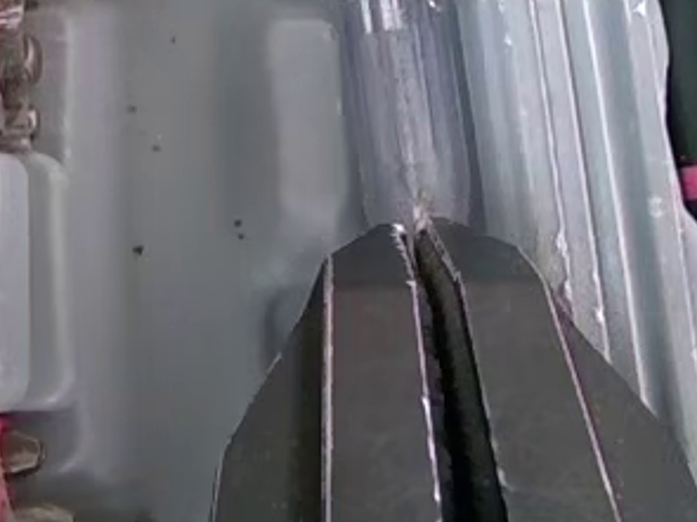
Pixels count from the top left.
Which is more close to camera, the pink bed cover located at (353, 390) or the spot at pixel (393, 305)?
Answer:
This image doesn't seem to have a pink bed cover in it.
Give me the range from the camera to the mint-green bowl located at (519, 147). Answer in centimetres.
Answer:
The camera can't see the mint-green bowl from here.
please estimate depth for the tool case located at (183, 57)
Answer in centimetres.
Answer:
It's about 11.5cm away.
